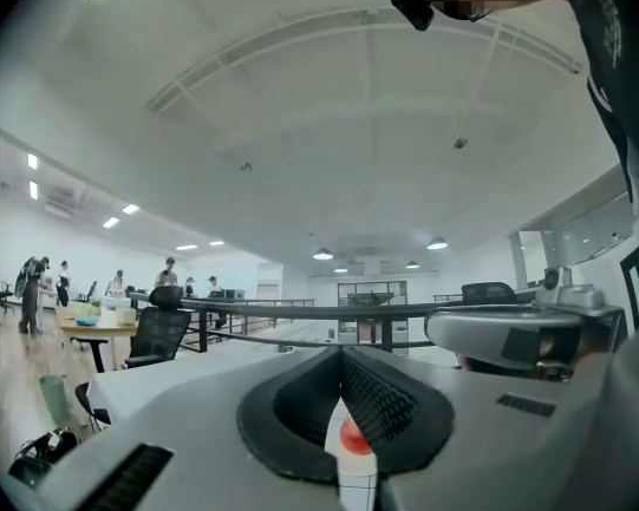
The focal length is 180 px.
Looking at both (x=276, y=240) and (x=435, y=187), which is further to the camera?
(x=276, y=240)

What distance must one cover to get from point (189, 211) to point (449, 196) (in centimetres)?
511.8

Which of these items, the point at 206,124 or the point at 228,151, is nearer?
the point at 206,124

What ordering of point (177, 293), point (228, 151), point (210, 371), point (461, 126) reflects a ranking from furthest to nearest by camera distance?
point (228, 151), point (461, 126), point (177, 293), point (210, 371)

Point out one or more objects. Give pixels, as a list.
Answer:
- apple (354, 437)

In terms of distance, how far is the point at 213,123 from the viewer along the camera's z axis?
7.399ft

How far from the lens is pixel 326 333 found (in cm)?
720.3

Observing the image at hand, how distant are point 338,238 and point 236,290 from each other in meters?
3.315

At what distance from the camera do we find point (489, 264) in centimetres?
338.5

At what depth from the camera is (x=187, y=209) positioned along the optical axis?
2.606m

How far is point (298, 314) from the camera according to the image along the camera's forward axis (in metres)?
1.089

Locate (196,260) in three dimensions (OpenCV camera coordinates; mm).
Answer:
(-3969, 139, 5242)

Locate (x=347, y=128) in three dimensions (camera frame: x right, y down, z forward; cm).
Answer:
(39.3, -196.0, 236.8)

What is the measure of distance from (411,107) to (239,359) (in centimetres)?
326.6

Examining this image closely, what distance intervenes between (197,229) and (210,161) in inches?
47.88

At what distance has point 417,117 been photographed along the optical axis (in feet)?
6.461

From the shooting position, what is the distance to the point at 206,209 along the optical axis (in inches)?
115.32

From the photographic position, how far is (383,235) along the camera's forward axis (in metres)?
5.105
